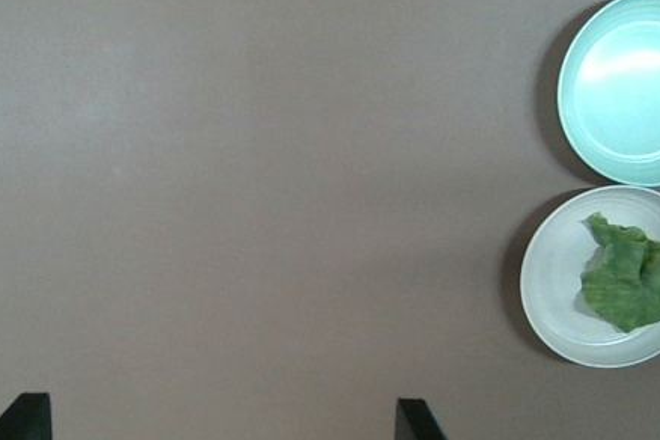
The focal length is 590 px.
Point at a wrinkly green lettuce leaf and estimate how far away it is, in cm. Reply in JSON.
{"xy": [636, 284], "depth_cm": 60.8}
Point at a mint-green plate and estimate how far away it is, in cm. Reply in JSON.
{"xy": [650, 71], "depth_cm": 59.7}
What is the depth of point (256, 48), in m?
0.60
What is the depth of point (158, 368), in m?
0.65
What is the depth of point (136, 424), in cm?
66.2
